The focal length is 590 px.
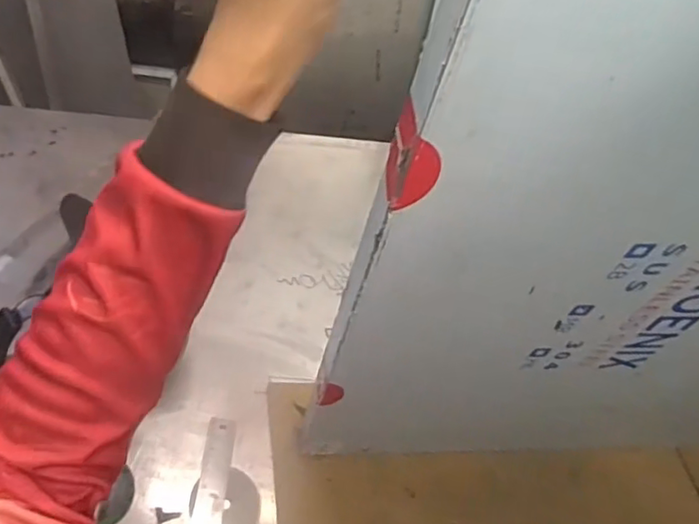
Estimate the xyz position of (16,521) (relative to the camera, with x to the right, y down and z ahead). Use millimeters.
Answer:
(-154, 120, 253)

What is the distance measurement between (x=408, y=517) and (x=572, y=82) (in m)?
0.64

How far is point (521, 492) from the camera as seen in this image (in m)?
0.82

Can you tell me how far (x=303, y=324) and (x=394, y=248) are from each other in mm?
541

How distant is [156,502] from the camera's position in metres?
0.74

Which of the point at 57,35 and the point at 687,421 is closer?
the point at 687,421

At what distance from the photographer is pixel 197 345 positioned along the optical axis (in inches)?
35.91

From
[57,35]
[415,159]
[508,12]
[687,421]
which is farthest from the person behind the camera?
[57,35]

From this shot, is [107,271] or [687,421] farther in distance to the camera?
[687,421]

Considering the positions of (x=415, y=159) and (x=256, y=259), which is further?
(x=256, y=259)

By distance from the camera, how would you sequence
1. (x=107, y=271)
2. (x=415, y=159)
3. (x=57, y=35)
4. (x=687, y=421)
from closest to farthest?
(x=107, y=271) → (x=415, y=159) → (x=687, y=421) → (x=57, y=35)

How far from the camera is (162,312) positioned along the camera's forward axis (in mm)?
274

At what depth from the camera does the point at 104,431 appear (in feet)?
0.91

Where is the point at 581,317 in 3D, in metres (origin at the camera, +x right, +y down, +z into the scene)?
(0.205, 0.051, 0.562)

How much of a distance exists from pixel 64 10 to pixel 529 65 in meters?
1.45

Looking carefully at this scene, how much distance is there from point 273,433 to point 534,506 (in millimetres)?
363

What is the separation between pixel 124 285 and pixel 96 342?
0.03 metres

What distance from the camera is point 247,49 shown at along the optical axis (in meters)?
0.23

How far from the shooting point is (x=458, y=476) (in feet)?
2.73

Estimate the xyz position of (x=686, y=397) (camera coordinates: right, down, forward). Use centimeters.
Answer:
(49.8, 20.5, 95.4)

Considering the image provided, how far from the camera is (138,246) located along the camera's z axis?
0.25 m

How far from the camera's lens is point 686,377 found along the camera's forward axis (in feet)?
3.14

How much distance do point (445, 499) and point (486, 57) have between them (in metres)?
0.66
